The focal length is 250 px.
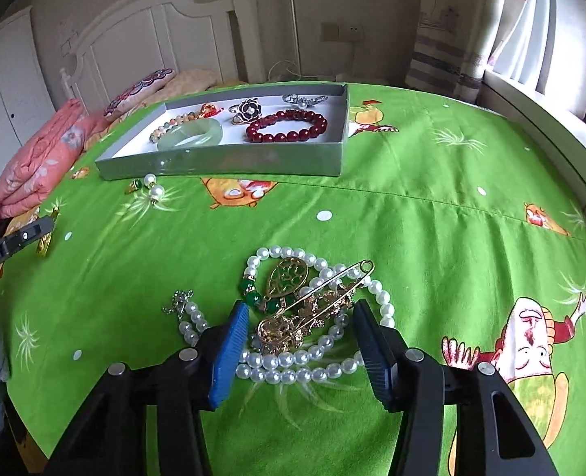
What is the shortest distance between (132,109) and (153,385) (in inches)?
41.98

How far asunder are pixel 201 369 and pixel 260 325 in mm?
49

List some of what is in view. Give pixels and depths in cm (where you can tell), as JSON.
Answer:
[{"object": "green-beaded pendant", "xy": [288, 276], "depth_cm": 13.8}, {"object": "grey tray", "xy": [225, 163], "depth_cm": 20.5}, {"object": "gold brooch pin", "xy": [310, 321], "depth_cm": 11.5}, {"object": "bangle", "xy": [45, 243]}, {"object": "pearl necklace", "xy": [293, 360]}]

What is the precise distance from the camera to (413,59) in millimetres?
565

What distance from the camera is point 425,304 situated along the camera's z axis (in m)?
0.120

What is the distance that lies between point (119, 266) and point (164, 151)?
0.111m

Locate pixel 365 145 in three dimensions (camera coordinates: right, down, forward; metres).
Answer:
(0.069, -0.090, 0.225)

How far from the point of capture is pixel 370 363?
0.083 metres

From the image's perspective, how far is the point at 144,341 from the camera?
0.402ft

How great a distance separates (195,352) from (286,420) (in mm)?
57

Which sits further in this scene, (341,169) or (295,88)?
(295,88)

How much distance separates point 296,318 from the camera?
118 millimetres

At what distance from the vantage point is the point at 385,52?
768 mm

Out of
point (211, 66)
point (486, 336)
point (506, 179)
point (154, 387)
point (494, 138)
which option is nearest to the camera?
point (154, 387)

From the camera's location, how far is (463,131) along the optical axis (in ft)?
0.808

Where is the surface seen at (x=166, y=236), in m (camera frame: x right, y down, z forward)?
(-0.097, -0.002, 0.176)

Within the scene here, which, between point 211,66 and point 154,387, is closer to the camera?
point 154,387

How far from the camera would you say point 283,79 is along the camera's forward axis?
87.0 cm
